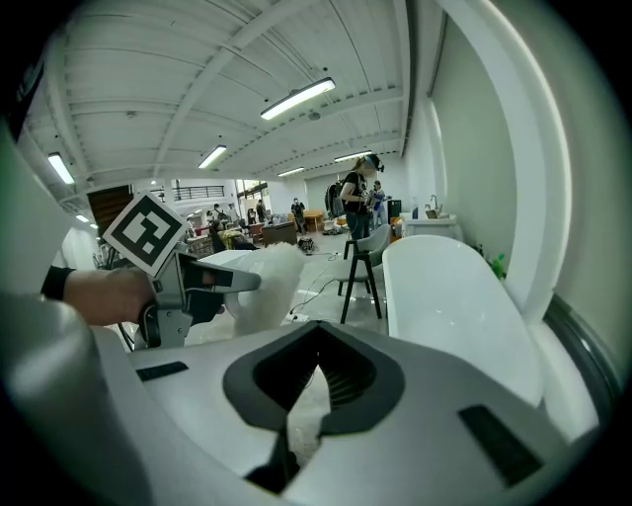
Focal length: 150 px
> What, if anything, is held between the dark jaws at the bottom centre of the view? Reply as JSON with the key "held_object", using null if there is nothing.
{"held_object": null}
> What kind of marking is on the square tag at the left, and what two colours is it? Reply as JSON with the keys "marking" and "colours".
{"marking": "blocky fiducial marker pattern", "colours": ["black", "white"]}
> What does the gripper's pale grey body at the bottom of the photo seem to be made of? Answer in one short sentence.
It seems to be made of smooth plastic.
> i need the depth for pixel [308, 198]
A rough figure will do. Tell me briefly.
Pixel [308, 198] sits about 17 feet away.
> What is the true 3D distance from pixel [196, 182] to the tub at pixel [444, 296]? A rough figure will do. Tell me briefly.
Estimated: 20 feet.
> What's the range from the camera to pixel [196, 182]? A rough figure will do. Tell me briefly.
Looks like 13 feet.
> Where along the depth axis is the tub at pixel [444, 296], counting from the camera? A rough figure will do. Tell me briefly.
Looks like 3 feet.
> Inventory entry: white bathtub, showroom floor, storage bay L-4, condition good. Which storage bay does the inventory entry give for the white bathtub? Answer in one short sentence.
The entry gives storage bay L-4.
